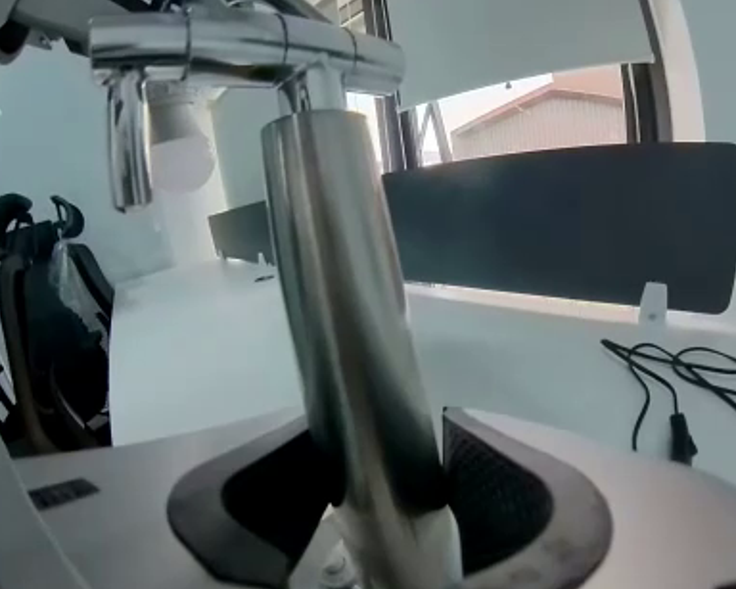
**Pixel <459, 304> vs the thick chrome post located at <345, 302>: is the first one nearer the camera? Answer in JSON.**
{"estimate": false}

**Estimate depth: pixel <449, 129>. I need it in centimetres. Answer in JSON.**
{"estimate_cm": 93.6}

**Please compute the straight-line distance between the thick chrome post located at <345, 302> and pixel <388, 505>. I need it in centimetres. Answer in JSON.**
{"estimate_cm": 6.6}

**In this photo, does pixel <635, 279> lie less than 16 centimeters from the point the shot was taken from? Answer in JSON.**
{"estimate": false}

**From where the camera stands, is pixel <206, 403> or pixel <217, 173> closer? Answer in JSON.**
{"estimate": "pixel <206, 403>"}

